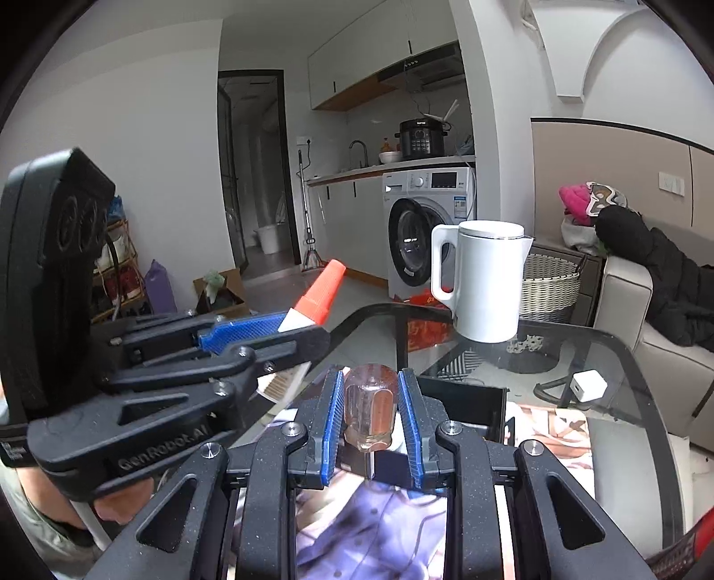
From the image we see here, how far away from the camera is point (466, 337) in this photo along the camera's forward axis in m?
0.542

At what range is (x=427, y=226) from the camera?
48.40 inches

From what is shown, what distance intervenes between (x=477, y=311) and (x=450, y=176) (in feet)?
3.131

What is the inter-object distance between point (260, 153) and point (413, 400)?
13.571 feet

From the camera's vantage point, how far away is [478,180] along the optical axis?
1.105m

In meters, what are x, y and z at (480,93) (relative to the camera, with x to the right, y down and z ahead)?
(0.504, -0.984, 0.884)

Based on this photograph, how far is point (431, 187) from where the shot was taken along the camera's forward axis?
1.277 metres

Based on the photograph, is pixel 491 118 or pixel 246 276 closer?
pixel 491 118

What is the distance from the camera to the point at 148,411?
0.198ft

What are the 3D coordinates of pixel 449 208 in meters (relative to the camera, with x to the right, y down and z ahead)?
(0.394, -0.500, 1.250)

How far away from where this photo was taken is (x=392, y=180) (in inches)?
58.48

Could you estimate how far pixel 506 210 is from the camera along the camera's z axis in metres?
1.125

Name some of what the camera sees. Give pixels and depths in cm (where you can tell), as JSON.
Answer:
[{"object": "printed mat", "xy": [558, 428], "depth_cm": 28.5}, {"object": "small white charger cube", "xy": [589, 386], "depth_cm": 31.7}, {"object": "white kettle", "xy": [484, 281], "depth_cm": 47.9}, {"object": "screwdriver", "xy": [369, 413], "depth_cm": 11.2}, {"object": "open black box", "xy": [469, 402], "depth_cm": 30.9}, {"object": "glass desk", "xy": [625, 357]}]

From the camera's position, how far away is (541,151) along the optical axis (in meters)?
1.189

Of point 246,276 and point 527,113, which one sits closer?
point 527,113

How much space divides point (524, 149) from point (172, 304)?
2198mm

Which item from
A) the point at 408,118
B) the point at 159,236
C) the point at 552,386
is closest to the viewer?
the point at 552,386

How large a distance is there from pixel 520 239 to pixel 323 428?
1.618ft
